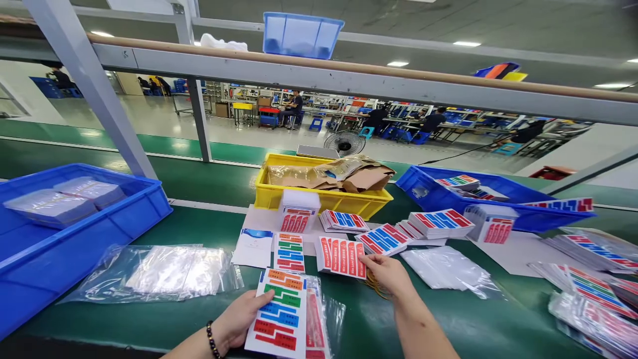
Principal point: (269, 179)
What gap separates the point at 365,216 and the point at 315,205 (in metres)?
0.302

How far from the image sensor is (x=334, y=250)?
411mm

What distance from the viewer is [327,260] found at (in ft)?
1.288

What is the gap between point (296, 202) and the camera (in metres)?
0.477

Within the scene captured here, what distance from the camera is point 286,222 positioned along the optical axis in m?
0.500

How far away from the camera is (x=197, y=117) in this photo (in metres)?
0.756

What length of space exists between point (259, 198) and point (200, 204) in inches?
8.85

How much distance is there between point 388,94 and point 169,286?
717mm

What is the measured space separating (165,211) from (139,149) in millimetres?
269

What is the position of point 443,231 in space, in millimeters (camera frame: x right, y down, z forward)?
(574, 226, 521)

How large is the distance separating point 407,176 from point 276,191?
2.709ft

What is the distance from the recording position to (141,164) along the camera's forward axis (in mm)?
461

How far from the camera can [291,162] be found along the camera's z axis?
30.21 inches

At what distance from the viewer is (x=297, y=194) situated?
0.502 metres

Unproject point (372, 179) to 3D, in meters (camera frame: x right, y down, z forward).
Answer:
(0.341, -0.003, 0.521)

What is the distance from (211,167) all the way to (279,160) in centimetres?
41.0

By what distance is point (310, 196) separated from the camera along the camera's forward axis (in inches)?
19.59

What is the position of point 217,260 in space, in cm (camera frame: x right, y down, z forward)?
(-13.8, 27.9, 41.3)
